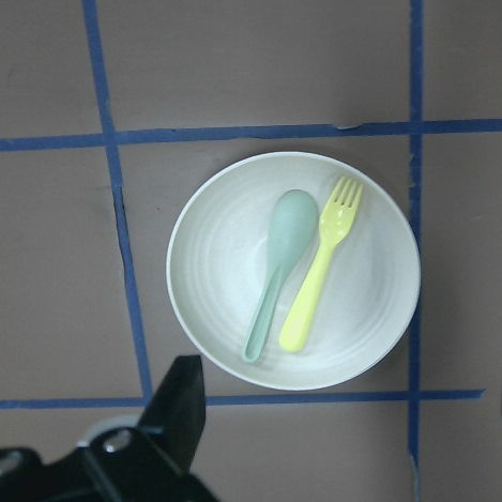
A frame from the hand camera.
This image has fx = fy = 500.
1. What depth would a depth sensor at the camera report for the fork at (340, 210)?
a) 77cm
b) 288cm
c) 149cm
d) 40cm
d
2. How far apart are the jaw tips and the plate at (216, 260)?
a) 209cm
b) 55cm
c) 28cm
d) 107cm
c
